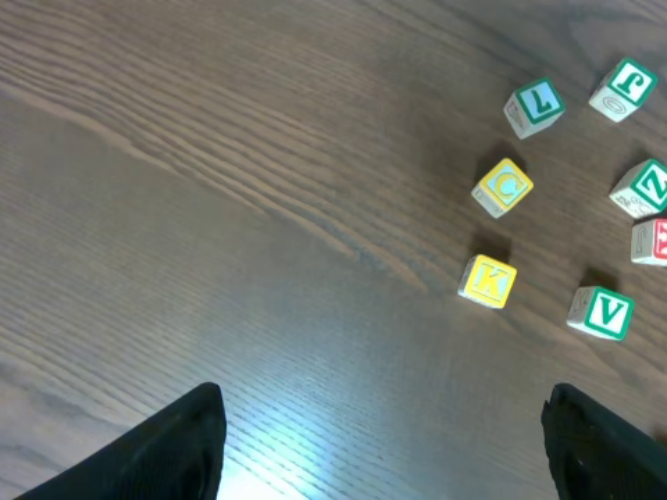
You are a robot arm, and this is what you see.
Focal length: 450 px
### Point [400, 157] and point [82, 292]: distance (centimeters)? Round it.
27 centimeters

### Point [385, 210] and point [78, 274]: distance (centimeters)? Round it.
24 centimeters

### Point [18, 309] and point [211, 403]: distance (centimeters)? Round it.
35 centimeters

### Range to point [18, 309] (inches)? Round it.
15 inches

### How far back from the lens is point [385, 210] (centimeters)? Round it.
35 centimeters

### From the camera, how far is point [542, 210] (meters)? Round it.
0.34 meters

